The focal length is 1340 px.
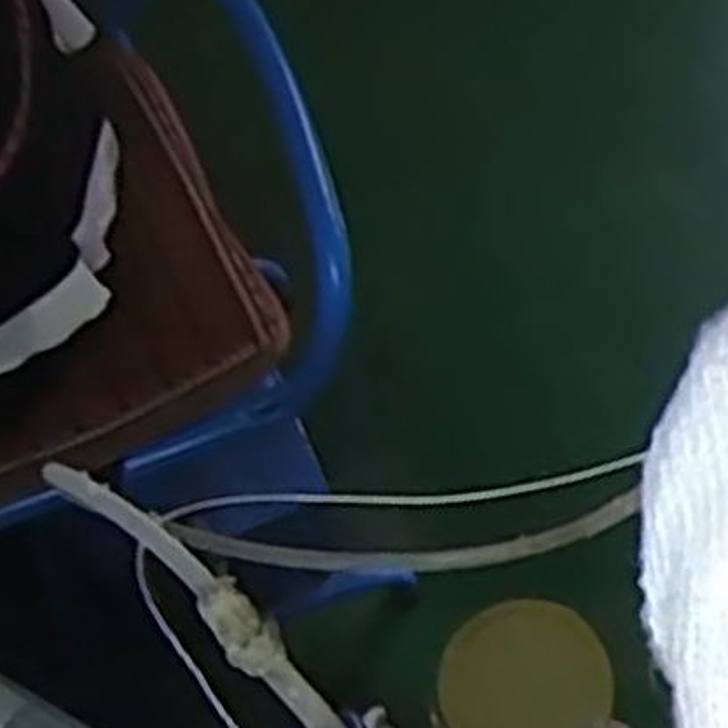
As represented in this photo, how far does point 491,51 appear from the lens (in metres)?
1.486

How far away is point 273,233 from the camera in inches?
54.92

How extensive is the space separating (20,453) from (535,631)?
16.72 inches

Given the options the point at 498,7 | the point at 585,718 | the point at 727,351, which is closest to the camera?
the point at 727,351

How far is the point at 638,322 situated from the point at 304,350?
978mm

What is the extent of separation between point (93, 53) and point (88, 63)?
22mm

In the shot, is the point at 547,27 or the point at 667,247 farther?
the point at 667,247

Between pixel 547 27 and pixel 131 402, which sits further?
pixel 547 27

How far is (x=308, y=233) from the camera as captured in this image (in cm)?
142.0

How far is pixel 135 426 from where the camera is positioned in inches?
34.73

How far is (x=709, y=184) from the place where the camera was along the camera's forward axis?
180.3 cm

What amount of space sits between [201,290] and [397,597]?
0.528 metres

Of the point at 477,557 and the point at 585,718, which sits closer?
the point at 477,557

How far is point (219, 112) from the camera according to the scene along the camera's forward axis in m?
1.226

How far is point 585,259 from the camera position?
171.8cm

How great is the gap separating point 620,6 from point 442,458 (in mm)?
563

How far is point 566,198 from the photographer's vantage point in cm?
167.6

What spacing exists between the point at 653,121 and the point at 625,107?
5.9 cm

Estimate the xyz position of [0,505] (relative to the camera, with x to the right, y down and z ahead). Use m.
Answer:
(-0.229, 0.090, 0.858)

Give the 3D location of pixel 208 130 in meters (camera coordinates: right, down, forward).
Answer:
(-0.140, -0.211, 1.242)

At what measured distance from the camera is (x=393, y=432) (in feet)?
5.028

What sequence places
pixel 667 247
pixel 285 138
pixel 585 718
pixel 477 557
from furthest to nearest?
1. pixel 667 247
2. pixel 285 138
3. pixel 585 718
4. pixel 477 557

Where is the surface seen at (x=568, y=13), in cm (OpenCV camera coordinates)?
(22.6, -38.6, 149.8)
